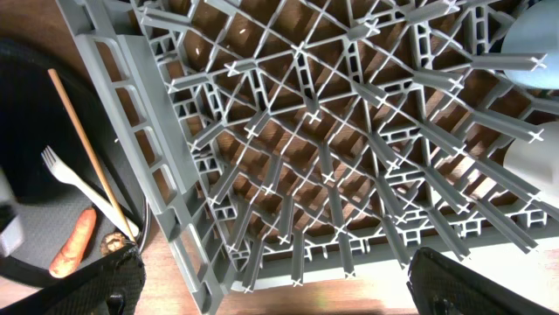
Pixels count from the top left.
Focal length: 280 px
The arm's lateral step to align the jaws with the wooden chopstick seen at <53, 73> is 25.9 centimeters to the left.
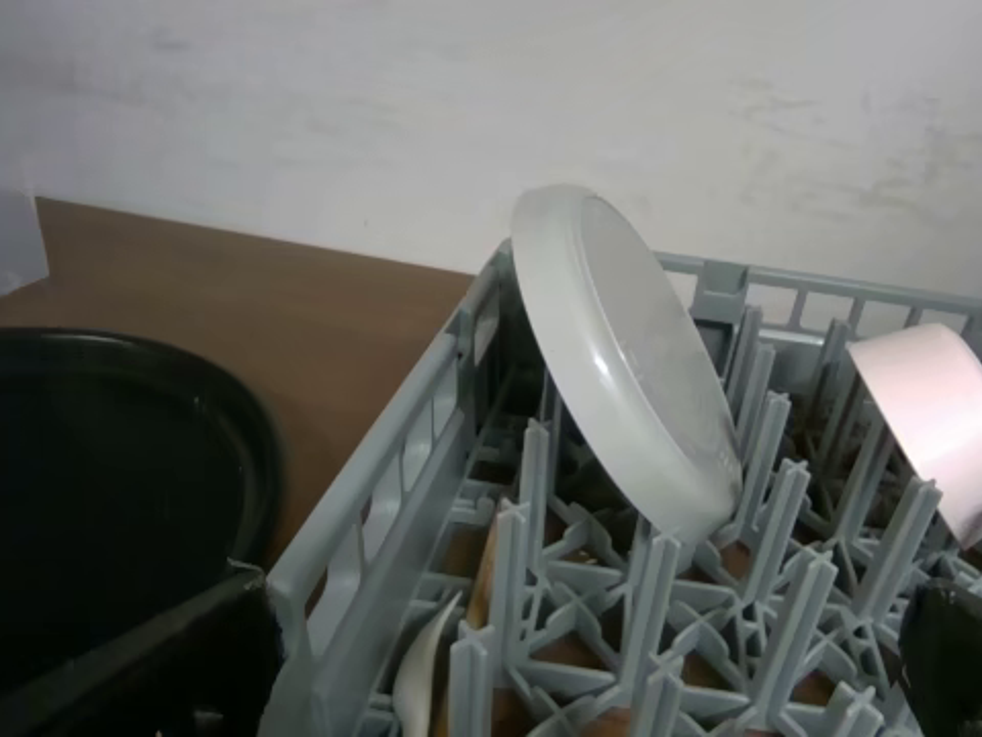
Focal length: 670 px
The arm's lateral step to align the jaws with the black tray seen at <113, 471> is 25.6 centimeters to the left.
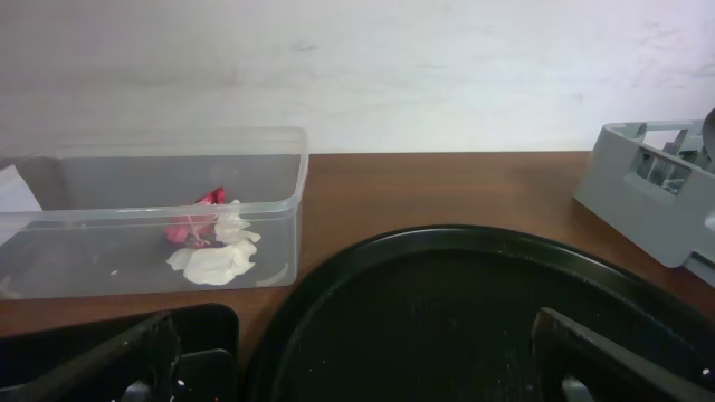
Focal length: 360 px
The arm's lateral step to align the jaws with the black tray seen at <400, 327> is 3.5 centimeters to the right.
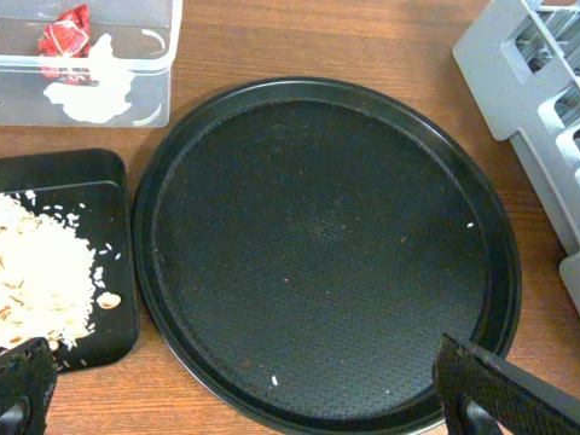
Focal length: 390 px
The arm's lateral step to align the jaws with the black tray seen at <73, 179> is 16.4 centimeters to the left.
